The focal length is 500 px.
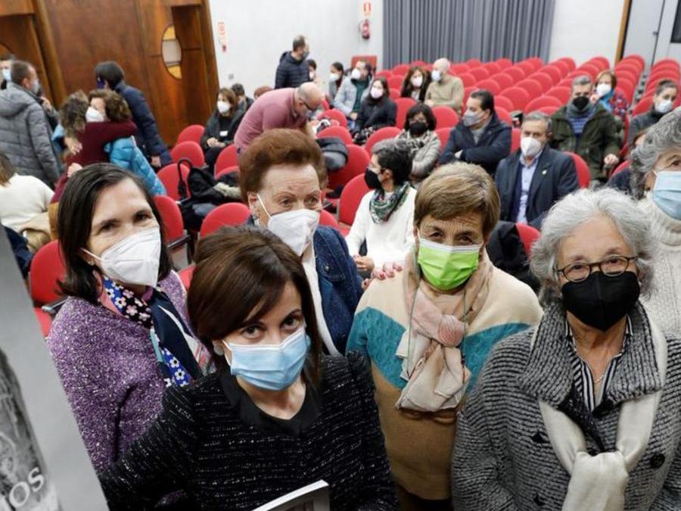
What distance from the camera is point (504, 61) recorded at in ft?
37.2

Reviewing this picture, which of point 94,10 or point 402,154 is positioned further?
point 94,10

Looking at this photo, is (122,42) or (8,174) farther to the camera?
(122,42)

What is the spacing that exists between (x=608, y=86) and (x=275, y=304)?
6.29m

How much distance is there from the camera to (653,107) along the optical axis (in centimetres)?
502

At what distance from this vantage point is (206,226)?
3.10 metres

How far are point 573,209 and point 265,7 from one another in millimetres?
10139

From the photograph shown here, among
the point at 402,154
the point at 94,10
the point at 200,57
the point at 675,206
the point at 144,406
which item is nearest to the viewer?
the point at 144,406

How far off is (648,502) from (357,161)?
12.5ft

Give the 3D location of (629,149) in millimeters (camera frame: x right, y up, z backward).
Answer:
(2402, 887, -4416)

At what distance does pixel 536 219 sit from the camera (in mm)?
3215

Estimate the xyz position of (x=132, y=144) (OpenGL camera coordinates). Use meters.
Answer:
(-1.50, 0.80, -3.53)

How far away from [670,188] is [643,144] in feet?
0.98

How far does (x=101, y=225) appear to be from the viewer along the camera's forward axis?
1.28 meters

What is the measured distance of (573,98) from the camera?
16.8 ft

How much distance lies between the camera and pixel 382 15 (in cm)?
1337

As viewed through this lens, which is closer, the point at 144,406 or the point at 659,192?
the point at 144,406

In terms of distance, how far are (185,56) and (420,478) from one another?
30.1ft

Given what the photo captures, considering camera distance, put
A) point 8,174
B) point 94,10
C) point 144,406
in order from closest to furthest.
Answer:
point 144,406
point 8,174
point 94,10

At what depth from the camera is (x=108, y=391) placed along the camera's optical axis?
118 centimetres

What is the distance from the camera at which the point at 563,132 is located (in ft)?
16.7

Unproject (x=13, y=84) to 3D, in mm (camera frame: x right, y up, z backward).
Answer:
(-3008, 1572, -4415)

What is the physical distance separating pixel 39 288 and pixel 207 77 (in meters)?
7.29
